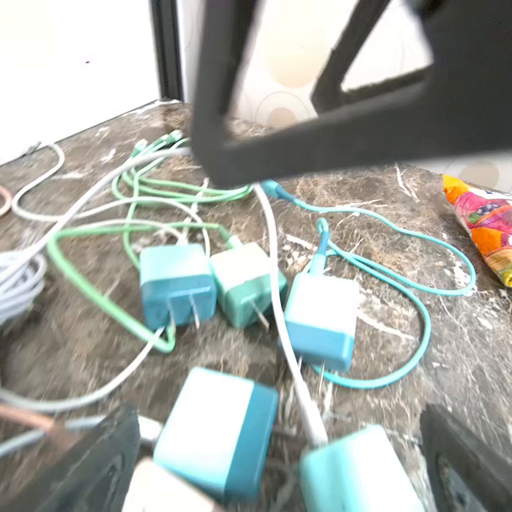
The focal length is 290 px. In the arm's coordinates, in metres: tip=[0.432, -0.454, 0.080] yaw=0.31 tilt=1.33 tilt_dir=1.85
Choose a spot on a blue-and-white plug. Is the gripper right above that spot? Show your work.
Blue-and-white plug: at (216, 426)
Spot straight below the gripper: (267, 462)
Error right in the picture ≈ -0.023 m
Error up in the picture ≈ 0.011 m
Picture right, in the arm's axes = (cos(yaw), sin(yaw)) = (cos(0.31), sin(0.31)) = (0.952, 0.305)
Picture up, in the arm's axes = (-sin(yaw), cos(yaw)) = (-0.305, 0.952)
Move = error right * picture right + error up * picture up = -0.023 * (0.952, 0.305) + 0.011 * (-0.305, 0.952) = (-0.025, 0.003) m
New position = tip + move = (0.432, -0.454) + (-0.025, 0.003) = (0.407, -0.451) m
Distance to move = sqrt((-0.025)^2 + 0.003^2) = 0.025 m
Lined up (within 0.02 m)? 0.025 >= 0.02, so no
